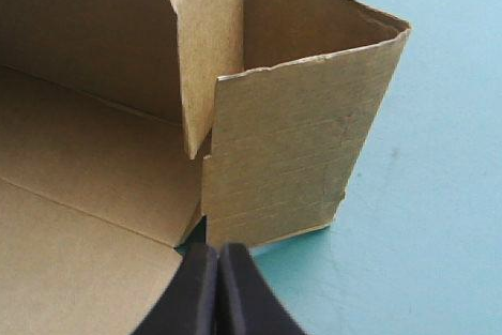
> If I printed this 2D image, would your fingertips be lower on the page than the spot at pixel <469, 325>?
No.
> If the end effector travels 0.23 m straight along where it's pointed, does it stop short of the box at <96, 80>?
Yes
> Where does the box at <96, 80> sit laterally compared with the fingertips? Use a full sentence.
To line the gripper up with the box at <96, 80>, it needs to move 0.096 m left.
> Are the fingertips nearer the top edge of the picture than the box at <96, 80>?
No.
